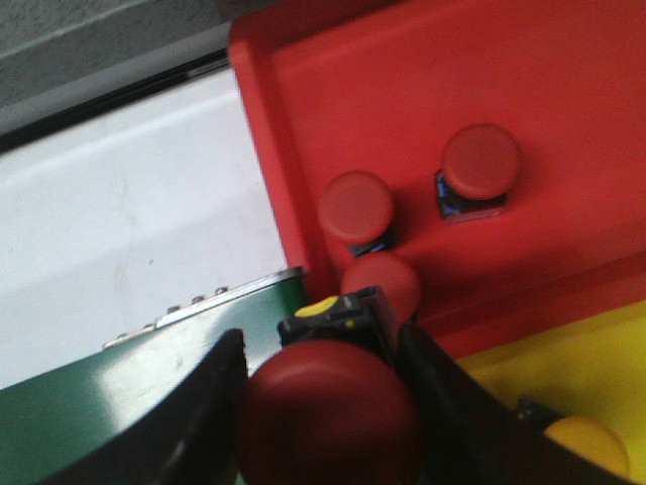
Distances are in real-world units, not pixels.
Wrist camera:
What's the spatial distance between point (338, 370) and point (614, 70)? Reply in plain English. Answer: The segment joining point (338, 370) and point (614, 70) has a length of 316mm.
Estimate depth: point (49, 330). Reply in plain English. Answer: Point (49, 330) sits 347mm from the camera.
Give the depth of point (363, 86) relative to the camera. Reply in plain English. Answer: From where the picture was taken, point (363, 86) is about 343mm away.
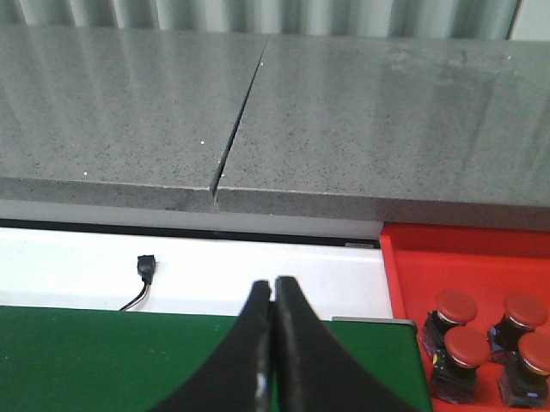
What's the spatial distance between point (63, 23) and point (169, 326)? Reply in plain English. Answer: The segment joining point (63, 23) and point (169, 326) has a length of 986mm.
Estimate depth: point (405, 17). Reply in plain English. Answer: Point (405, 17) sits 1005mm from the camera.
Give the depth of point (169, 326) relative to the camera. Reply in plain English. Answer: From where the picture was taken, point (169, 326) is about 392mm away.
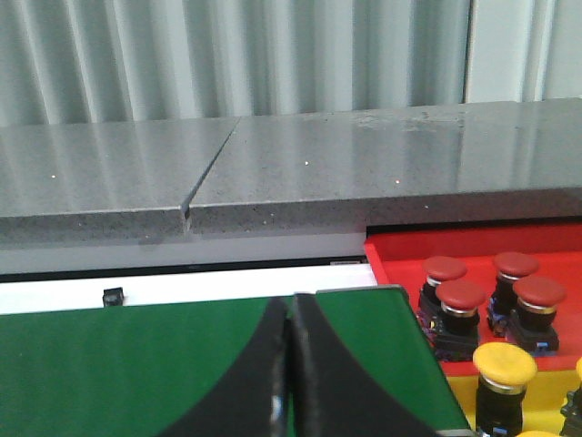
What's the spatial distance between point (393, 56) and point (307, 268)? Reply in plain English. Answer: The segment joining point (393, 56) and point (307, 268) has a length of 727mm.
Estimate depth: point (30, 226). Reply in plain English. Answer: Point (30, 226) sits 542mm from the camera.
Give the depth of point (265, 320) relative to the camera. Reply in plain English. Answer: From where the picture was taken, point (265, 320) is about 99mm away.
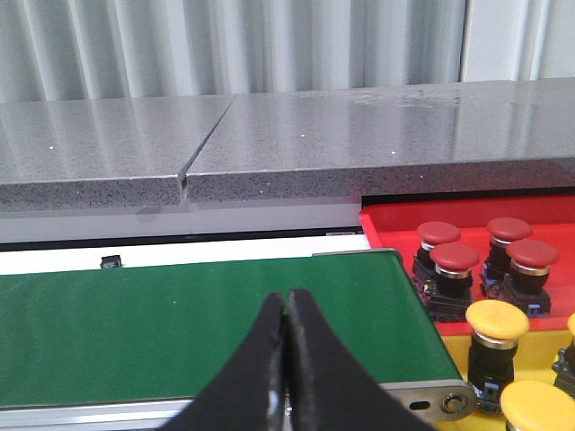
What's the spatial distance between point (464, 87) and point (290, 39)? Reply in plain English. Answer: The segment joining point (464, 87) and point (290, 39) has a length of 421mm.
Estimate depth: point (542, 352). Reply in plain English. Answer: Point (542, 352) sits 346mm from the camera.
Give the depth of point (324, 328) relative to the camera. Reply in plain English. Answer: From where the picture was taken, point (324, 328) is about 93mm away.
